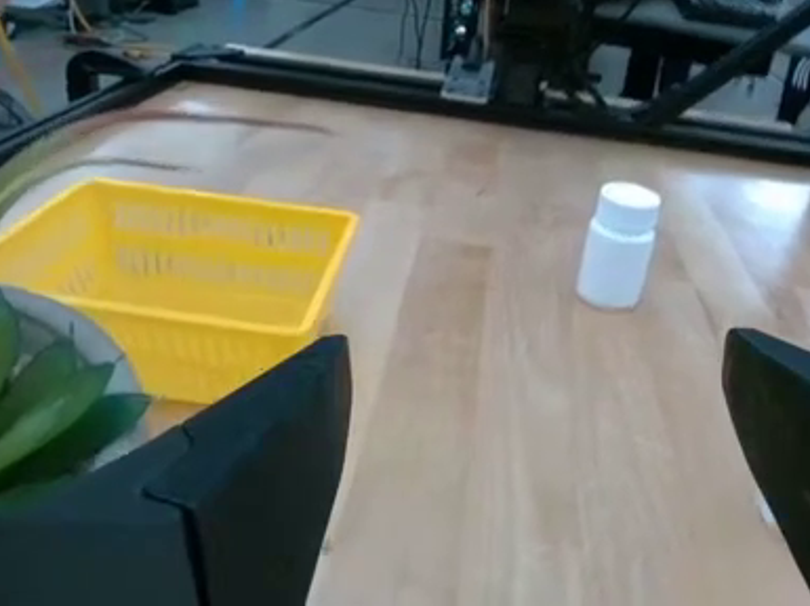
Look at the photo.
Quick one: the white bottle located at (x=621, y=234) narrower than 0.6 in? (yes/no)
no
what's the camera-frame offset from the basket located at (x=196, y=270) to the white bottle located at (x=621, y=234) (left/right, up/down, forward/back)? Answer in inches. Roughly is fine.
9 to the right, 1 up, 1 forward
